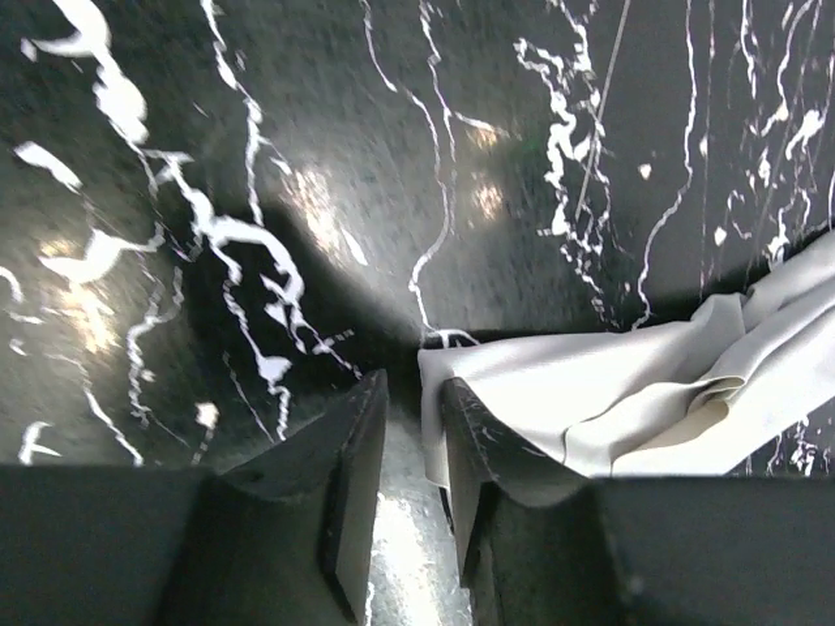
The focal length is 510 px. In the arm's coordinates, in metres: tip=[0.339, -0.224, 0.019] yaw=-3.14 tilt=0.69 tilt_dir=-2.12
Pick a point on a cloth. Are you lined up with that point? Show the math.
Cloth: at (680, 398)
Spot straight below the gripper: (403, 374)
Offset right in the image ≈ 0.105 m
Offset up in the image ≈ -0.020 m
Image right, in the arm's axes = (cos(yaw), sin(yaw)) = (cos(-3.14), sin(-3.14)) = (-1.000, -0.002)
Image up, in the arm's axes = (-sin(yaw), cos(yaw)) = (0.002, -1.000)
Move = offset right × image right + offset up × image up = 0.105 × (-1.000, -0.002) + (-0.020) × (0.002, -1.000) = (-0.105, 0.020) m
Target = tip + move = (0.339, -0.224) + (-0.105, 0.020) = (0.234, -0.204) m
Length of the move = √((-0.105)² + 0.020²) = 0.107 m
Lined up (within 0.02 m)? 0.107 ≥ 0.02, so no
